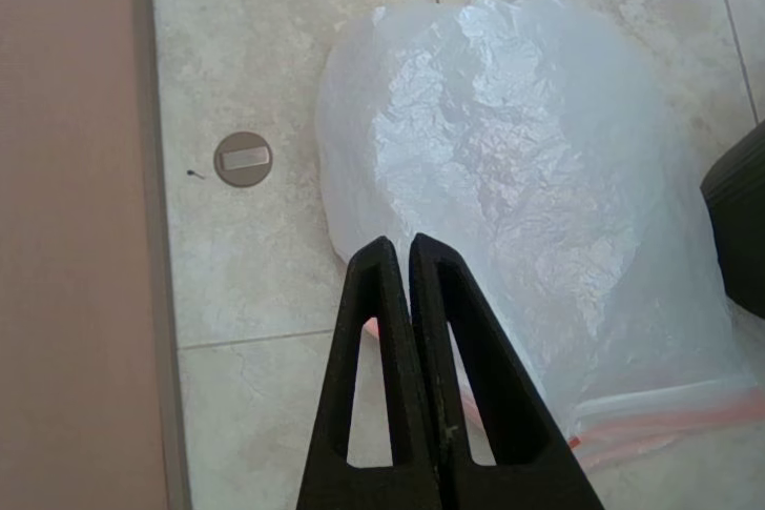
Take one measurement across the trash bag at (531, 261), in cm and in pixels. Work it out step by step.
Real span ≈ 41.7 cm
Edge pixels: (461, 6), (588, 464)
Span in pixels = sqrt((588 - 461)^2 + (464 - 6)^2) = 475 px
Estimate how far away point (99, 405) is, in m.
0.46
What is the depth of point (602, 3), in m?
0.75
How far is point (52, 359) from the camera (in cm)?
40.3
